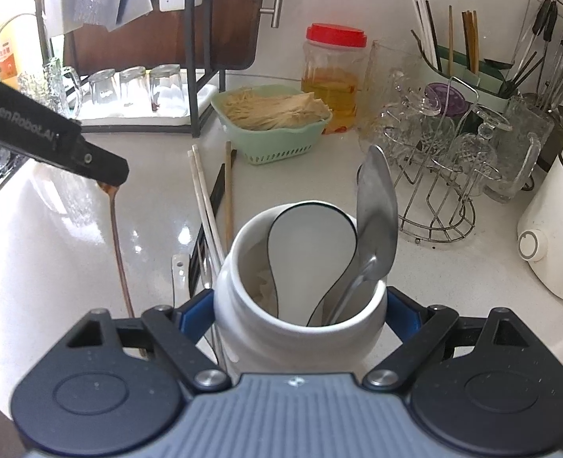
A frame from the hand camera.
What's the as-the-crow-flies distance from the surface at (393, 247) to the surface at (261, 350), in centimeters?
6.0
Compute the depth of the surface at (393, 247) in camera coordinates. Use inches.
3.9
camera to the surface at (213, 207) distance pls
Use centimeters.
31.0
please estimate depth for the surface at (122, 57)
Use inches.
15.8
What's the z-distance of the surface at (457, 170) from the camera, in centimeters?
33.3
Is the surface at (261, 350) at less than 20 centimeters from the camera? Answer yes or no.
Yes.
